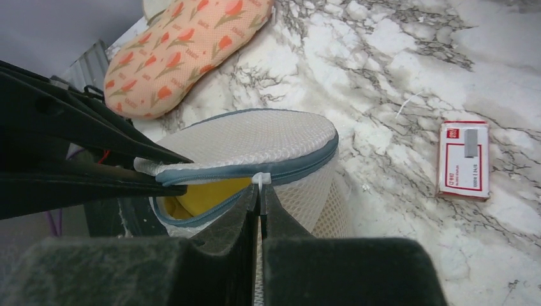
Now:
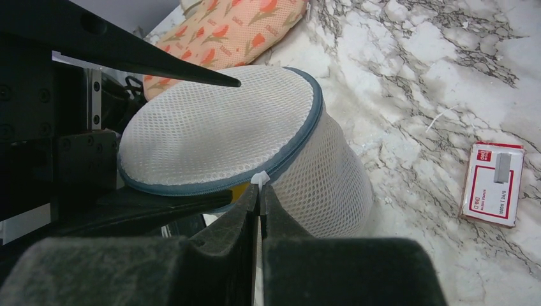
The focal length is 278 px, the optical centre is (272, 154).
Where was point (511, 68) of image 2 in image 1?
[466, 54]
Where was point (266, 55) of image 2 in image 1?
[233, 58]
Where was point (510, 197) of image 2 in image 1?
[481, 170]
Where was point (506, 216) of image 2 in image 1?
[480, 188]
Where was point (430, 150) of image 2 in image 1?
[401, 135]
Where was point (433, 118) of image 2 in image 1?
[401, 105]
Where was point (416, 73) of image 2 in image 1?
[381, 65]
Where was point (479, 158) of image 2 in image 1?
[448, 136]
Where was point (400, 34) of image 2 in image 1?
[362, 31]
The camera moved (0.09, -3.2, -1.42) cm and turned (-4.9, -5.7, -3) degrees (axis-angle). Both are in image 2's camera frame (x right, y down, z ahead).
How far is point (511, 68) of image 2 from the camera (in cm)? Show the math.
Same point in image 1: (466, 54)
Lens distortion: small
Without the rotation = (466, 54) rotated by (4.9, 5.7, 3) degrees = (525, 29)
Disparity in y = 29 - 68 = -39 px
Pixels from centre = 29 - 154 = -125 px
Depth = (focal length * move down - pixels from centre * move ahead) / disparity = (278 * (-3.2) - (-125) * (-1.42)) / (-39) = (-889.6 - 177.5) / (-39) = -1067.1 / (-39) = 27.4 cm
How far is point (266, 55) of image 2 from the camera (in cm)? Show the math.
Same point in image 1: (233, 58)
Lens distortion: small
Without the rotation = (233, 58) rotated by (4.9, 5.7, 3) degrees = (266, 30)
Disparity in y = 30 - 55 = -25 px
Pixels from centre = 30 - 154 = -124 px
Depth = (focal length * move down - pixels from centre * move ahead) / disparity = (278 * (-3.2) - (-124) * (-1.42)) / (-25) = (-889.6 - 176.08) / (-25) = -1065.68 / (-25) = 42.6 cm
